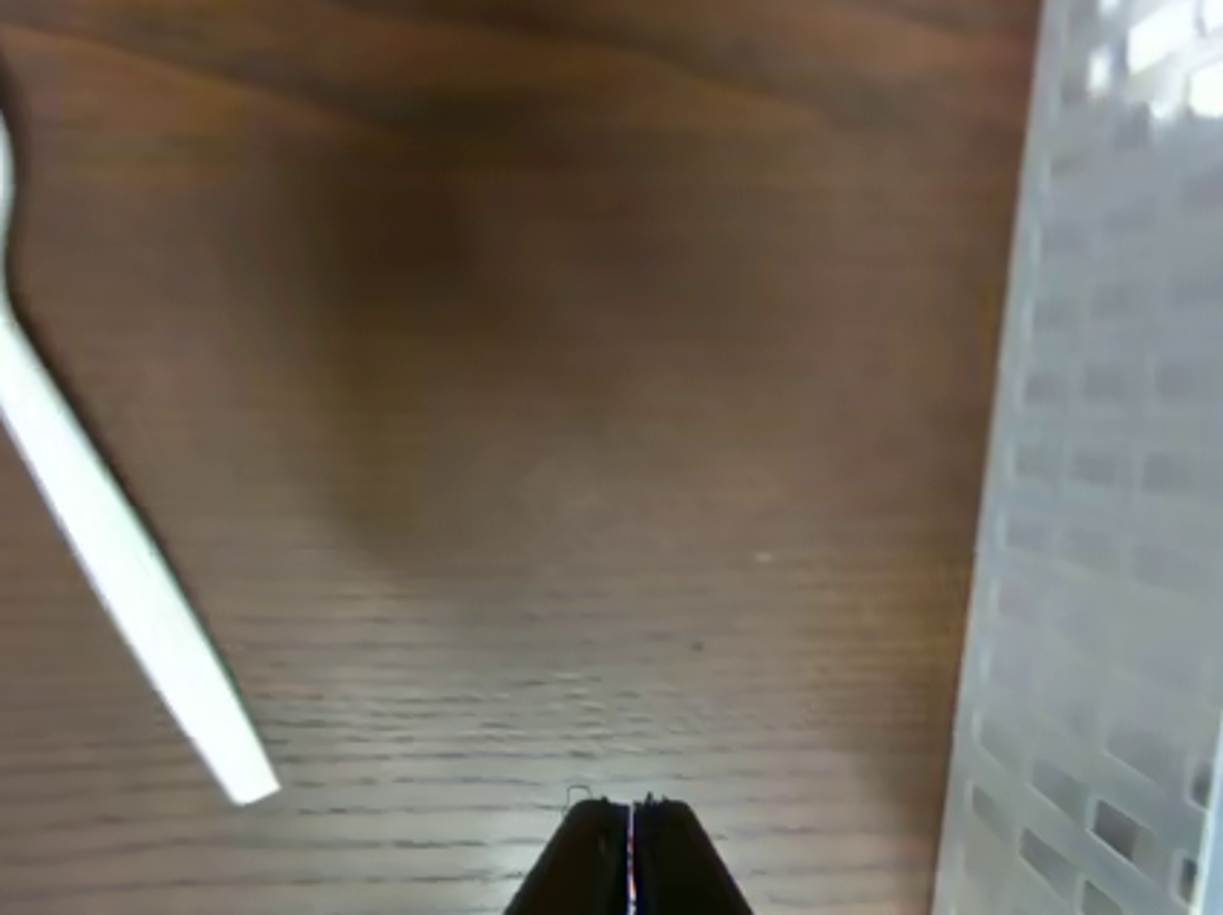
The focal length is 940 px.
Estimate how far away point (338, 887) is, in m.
0.18
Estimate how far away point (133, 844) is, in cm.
17.8
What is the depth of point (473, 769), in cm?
18.6
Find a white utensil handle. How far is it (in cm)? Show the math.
Pixel: (110, 545)
Opposite edges: (81, 568), (146, 529)
Span in pixels = sqrt((146 - 81)^2 + (568 - 529)^2) = 76 px
Physical span: about 1.4 cm
Depth = focal length * physical span / span in pixels = 940 * 1.4 / 76 = 17.3 cm
